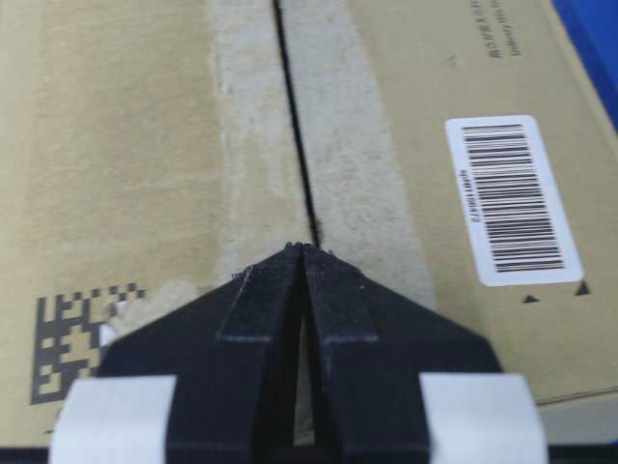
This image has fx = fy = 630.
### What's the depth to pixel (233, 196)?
18.3 cm

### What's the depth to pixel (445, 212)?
17.8 cm

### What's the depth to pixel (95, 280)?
17.3 cm

